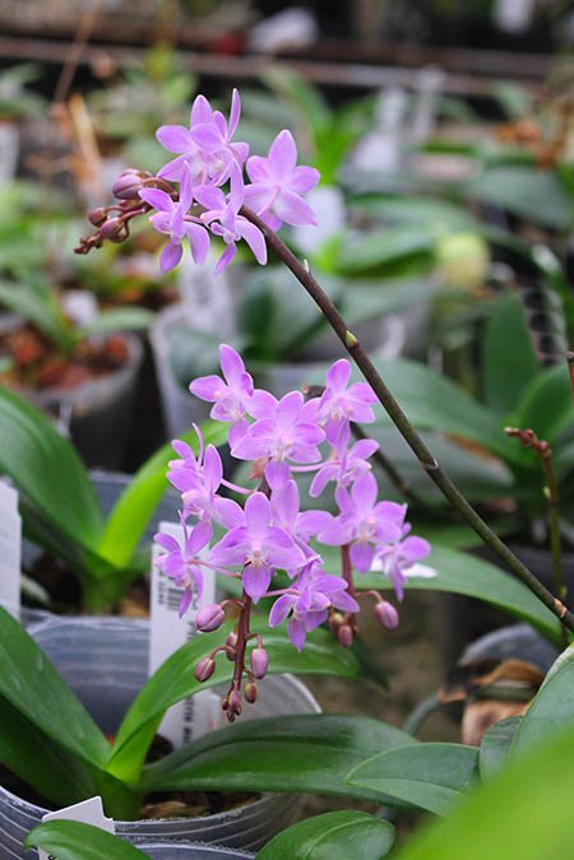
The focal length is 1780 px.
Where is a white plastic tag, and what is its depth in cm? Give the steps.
Position in the image: (172, 640)
Edges: (165, 523), (190, 739)
Size in pixels = sqrt((190 - 165)^2 + (739 - 523)^2) = 217 px
Real size: about 9.2 cm
Depth = focal length * real size / size in pixels = 1780 * 9.2 / 217 = 75.5 cm
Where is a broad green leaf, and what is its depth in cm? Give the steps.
Position in the image: (278, 754)
Edges: (146, 772), (416, 742)
Size in pixels = sqrt((416 - 146)^2 + (772 - 742)^2) = 272 px
Real size: about 10.6 cm
Depth = focal length * real size / size in pixels = 1780 * 10.6 / 272 = 69.4 cm
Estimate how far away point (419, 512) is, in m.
0.92
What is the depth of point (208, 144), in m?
0.61
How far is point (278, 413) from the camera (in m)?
0.62
